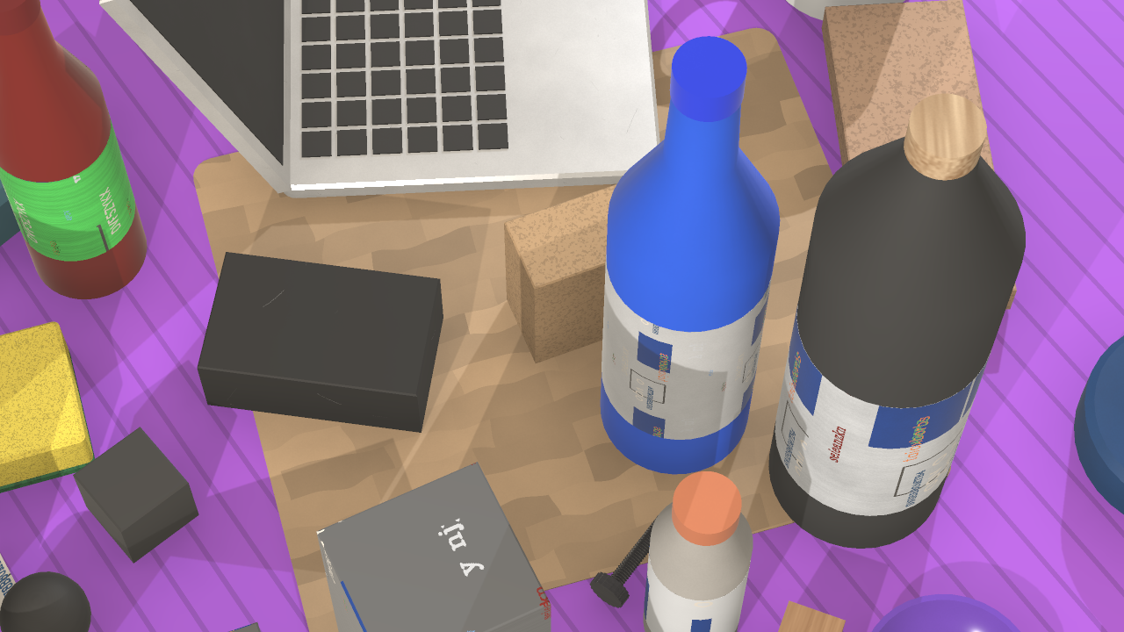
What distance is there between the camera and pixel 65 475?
116.3 centimetres

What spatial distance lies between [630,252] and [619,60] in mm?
291

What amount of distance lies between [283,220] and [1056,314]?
41.2cm

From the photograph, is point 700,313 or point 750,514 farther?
point 750,514

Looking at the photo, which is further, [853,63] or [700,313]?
[853,63]

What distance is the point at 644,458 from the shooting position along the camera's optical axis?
1157 millimetres

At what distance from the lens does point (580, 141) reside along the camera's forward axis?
1.247 meters

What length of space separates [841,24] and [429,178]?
0.800 feet

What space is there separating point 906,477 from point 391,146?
1.134ft

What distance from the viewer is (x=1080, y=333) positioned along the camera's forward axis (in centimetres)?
120.6

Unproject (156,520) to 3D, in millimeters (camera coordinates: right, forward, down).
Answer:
(-197, 1125, 100)

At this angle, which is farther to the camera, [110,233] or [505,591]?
[110,233]

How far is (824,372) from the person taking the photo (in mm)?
1014

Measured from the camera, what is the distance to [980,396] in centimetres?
118.8

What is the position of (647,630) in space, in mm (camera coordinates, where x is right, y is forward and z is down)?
(41, 1117, 152)

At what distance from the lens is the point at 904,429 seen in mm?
1029

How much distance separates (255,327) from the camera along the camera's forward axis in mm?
1157
